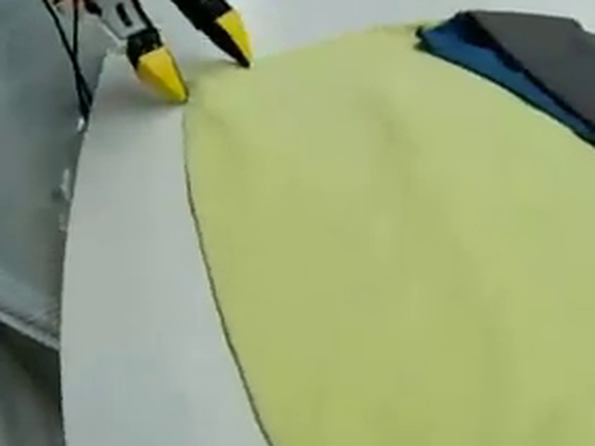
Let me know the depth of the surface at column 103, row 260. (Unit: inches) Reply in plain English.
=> The surface at column 103, row 260 lies at roughly 8.1 inches from the camera.
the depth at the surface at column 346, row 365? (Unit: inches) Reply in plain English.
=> The surface at column 346, row 365 sits 5.5 inches from the camera.
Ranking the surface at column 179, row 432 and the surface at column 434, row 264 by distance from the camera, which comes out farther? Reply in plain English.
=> Of the surface at column 179, row 432 and the surface at column 434, row 264, the one with the larger depth is the surface at column 434, row 264.
